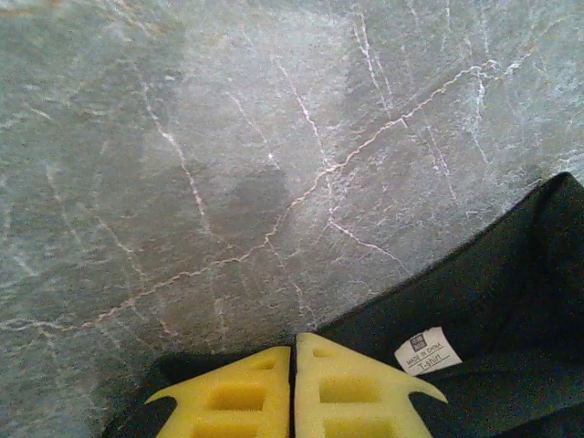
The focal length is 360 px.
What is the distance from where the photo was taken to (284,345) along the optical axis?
0.094m

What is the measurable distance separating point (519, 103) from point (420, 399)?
0.294ft

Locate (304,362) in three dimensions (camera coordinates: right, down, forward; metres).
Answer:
(0.004, 0.030, 0.075)

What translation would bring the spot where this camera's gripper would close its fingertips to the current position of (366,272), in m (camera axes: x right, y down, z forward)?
(0.020, -0.020, 0.005)

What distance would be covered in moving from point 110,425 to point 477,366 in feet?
0.309

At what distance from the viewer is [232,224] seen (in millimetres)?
75

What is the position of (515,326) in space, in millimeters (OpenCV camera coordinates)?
(71, 33, 111)

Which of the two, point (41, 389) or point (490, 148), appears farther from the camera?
point (490, 148)

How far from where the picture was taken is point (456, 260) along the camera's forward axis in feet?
0.365

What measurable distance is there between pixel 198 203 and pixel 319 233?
0.101 feet

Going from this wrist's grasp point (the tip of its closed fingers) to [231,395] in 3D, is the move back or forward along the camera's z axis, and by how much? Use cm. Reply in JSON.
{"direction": "back", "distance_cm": 2.2}

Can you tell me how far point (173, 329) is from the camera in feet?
0.256

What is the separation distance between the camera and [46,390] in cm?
7.0

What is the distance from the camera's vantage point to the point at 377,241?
9.7cm

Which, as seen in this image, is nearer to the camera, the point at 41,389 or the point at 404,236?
the point at 41,389

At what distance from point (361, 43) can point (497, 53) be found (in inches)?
1.73

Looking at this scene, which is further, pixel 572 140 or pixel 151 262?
pixel 572 140

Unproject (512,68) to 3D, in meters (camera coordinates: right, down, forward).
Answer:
(0.062, -0.041, 0.097)

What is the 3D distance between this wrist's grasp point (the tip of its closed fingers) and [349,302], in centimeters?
2.1

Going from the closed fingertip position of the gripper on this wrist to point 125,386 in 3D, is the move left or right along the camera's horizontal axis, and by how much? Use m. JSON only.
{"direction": "left", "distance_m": 0.036}

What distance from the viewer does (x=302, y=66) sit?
0.231ft

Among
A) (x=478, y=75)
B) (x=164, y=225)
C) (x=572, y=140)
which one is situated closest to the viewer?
(x=164, y=225)

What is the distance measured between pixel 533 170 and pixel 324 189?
82 mm

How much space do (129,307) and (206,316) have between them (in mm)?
17

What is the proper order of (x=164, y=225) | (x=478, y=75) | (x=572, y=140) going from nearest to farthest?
(x=164, y=225), (x=478, y=75), (x=572, y=140)

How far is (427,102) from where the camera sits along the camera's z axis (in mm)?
88

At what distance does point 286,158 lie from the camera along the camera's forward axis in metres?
0.076
